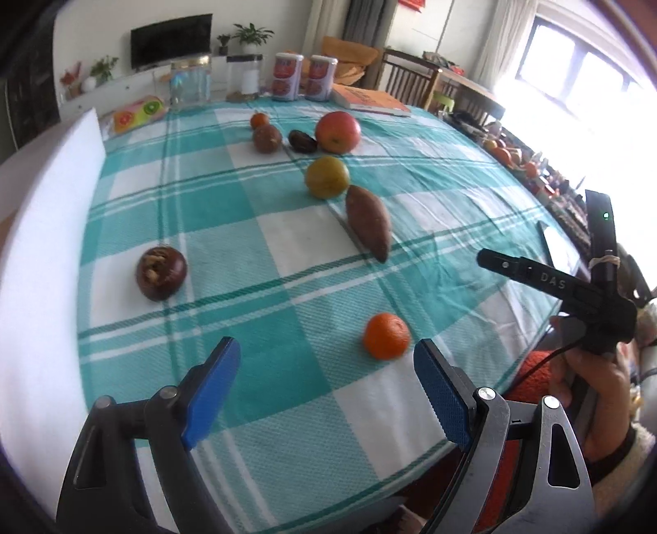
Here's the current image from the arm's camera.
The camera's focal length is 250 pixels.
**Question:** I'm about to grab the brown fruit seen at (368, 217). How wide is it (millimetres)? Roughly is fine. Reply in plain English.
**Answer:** The estimated width of the brown fruit seen at (368, 217) is 38 mm.

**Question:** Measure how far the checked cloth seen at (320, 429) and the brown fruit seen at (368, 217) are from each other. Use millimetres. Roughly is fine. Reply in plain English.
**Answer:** The estimated distance from the brown fruit seen at (368, 217) to the checked cloth seen at (320, 429) is 181 mm.

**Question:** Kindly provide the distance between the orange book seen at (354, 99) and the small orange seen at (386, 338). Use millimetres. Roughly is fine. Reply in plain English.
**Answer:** The orange book seen at (354, 99) and the small orange seen at (386, 338) are 589 mm apart.

